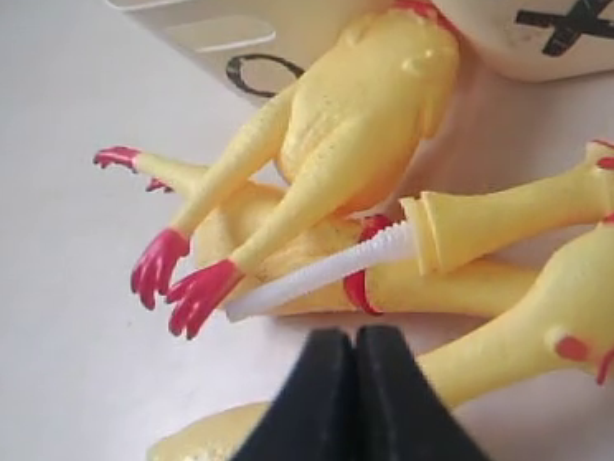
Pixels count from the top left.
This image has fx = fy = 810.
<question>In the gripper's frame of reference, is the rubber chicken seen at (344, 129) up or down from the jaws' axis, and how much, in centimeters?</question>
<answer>Down: 5.4 centimeters.</answer>
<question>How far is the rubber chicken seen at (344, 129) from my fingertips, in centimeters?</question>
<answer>About 30.5 centimeters.</answer>
